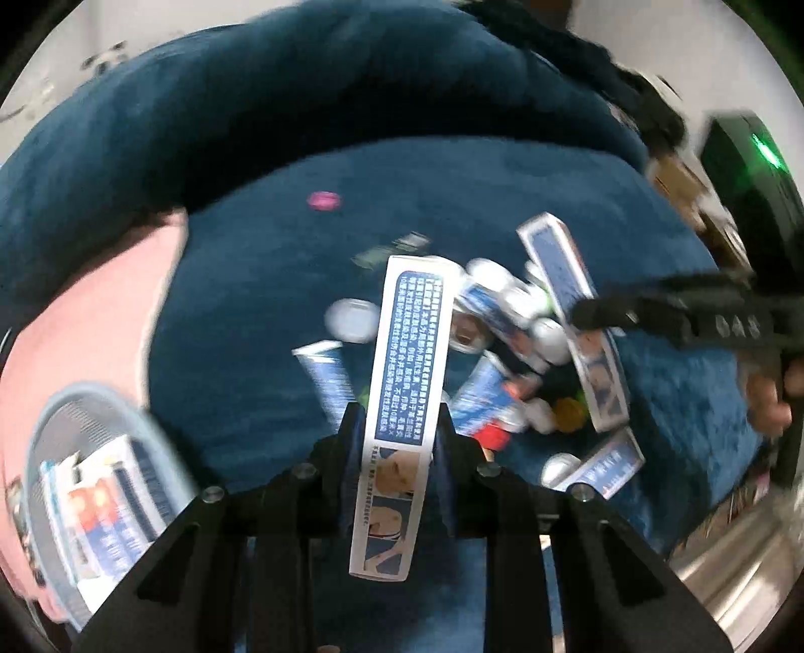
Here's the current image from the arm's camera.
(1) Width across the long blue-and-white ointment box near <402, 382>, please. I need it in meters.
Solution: About 0.027 m.
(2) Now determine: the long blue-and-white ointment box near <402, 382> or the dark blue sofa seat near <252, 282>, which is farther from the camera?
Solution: The dark blue sofa seat.
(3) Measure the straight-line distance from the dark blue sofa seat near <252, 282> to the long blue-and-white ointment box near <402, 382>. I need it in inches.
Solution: About 10.4 in.
